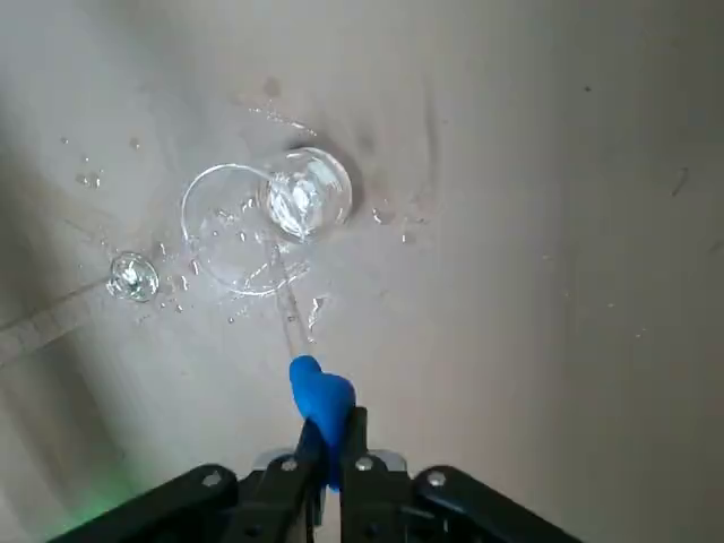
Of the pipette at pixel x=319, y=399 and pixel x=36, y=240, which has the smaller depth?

The pipette at pixel x=319, y=399.

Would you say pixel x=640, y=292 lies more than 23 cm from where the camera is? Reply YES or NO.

YES.

